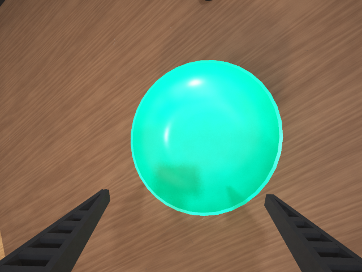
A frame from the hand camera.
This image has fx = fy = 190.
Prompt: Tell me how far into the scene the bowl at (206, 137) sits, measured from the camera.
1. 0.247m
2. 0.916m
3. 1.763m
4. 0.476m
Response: 1

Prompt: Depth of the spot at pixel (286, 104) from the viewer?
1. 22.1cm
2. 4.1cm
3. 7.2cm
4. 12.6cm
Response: 1

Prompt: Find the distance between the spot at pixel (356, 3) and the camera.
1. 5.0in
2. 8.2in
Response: 2

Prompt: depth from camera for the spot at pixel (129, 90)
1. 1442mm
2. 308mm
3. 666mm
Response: 2

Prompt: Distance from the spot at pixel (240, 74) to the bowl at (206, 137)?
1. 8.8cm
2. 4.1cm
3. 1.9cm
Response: 1

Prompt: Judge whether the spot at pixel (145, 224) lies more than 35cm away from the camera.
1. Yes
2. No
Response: 2

